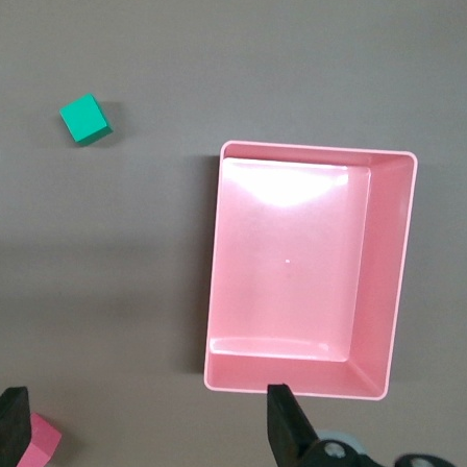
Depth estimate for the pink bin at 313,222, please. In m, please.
0.594 m
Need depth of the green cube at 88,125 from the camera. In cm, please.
53.8 cm
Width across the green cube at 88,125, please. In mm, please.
51 mm
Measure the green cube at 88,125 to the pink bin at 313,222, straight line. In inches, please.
13.7 in
